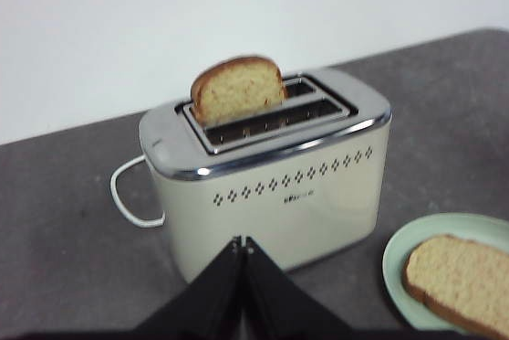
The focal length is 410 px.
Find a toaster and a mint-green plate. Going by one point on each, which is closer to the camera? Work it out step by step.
Toaster: pixel (286, 175), depth ≈ 38.2 cm
Mint-green plate: pixel (500, 234), depth ≈ 49.8 cm
Depths: 38.2 < 49.8
Closer to the camera: toaster
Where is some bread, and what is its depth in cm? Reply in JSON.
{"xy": [473, 284], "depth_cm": 42.7}
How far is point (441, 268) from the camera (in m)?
0.449
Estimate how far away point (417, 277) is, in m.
0.440
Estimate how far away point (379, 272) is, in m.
0.473
